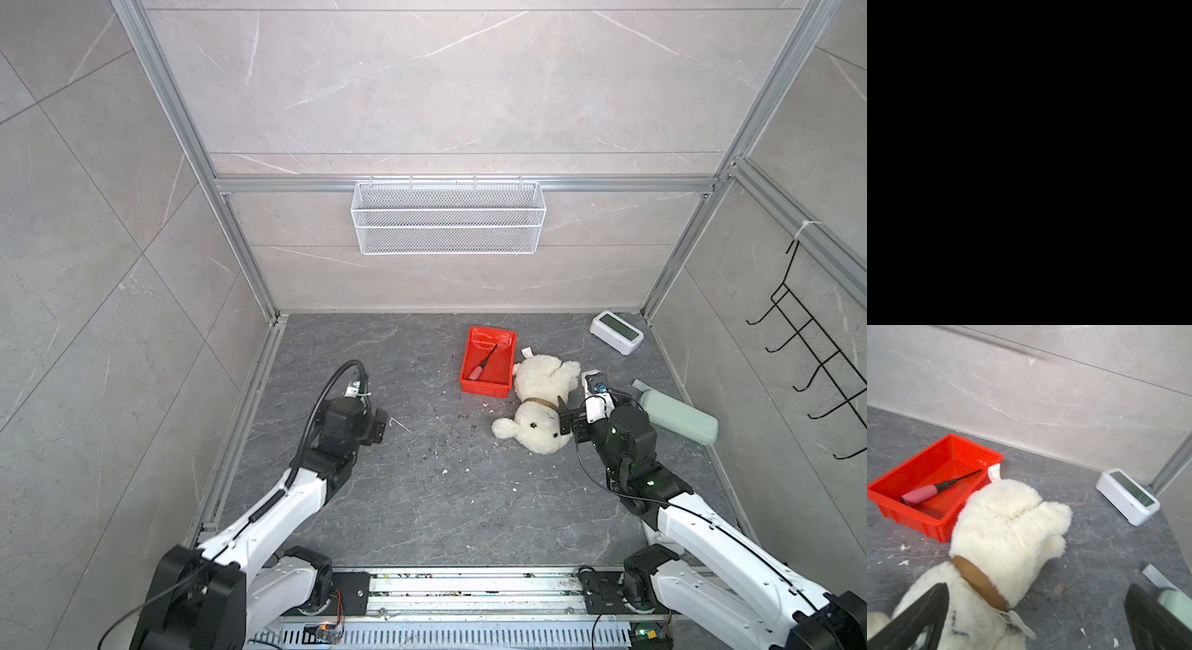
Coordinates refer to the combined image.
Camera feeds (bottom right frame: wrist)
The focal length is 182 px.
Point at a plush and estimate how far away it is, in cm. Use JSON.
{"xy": [1008, 516], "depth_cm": 22.9}
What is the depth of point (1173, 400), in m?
0.443
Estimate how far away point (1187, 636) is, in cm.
6.2
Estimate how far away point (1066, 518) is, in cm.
23.4
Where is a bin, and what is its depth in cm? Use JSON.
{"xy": [912, 519], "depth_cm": 24.8}
